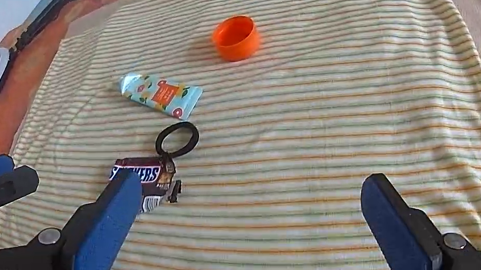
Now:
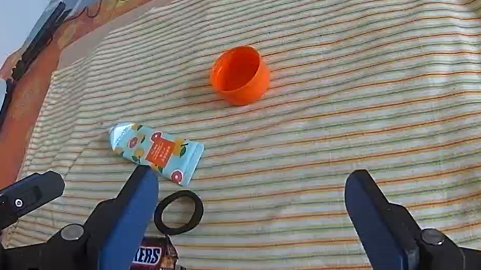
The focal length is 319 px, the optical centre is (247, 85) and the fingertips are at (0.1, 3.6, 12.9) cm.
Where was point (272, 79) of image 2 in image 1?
[262, 43]
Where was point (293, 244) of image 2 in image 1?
[271, 160]
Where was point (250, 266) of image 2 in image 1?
[235, 178]
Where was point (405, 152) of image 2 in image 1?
[362, 95]
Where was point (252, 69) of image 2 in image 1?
[246, 31]
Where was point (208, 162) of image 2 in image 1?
[205, 101]
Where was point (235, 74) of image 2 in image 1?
[233, 34]
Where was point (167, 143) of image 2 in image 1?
[171, 87]
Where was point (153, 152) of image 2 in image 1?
[158, 94]
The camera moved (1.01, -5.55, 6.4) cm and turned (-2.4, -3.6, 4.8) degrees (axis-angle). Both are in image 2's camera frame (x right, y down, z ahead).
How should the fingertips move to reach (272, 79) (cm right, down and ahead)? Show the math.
In image 1: (262, 43)
Lens distortion: small
Corrected for the turn = (262, 43) rotated by (2.4, 3.6, -4.8) degrees = (278, 27)
Disparity in y = 27 - 79 = -52 px
Pixels from centre = 27 - 85 = -58 px
Depth = (focal length * move down - pixels from centre * move ahead) / disparity = (319 * (-5.55) - (-58) * 6.4) / (-52) = (-1770.45 - (-371.2)) / (-52) = -1399.25 / (-52) = 26.9 cm
Right of the camera = (x - centre x) * depth / focal length = (272 - 247) * 26.9 / 319 = 2.1 cm
Down from the camera = (y - centre y) * depth / focal length = (79 - 85) * 26.9 / 319 = -0.5 cm
Offset = (right, down, depth) - fingertips = (2.1, -0.5, 26.9) - (0.1, 3.6, 12.9) = (2.0, -4.1, 14.0) cm
Between the fingers? no
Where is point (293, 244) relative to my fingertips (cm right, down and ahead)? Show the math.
In image 1: (271, 160)
Lens distortion: too large to triangulate
Depth: about 18.4 cm
Right of the camera: about 2.9 cm
Down from the camera: about 10.1 cm
Offset = (right, down, depth) - fingertips = (2.9, 10.1, 18.4) - (0.1, 3.6, 12.9) = (2.8, 6.5, 5.5) cm
Between the fingers? no
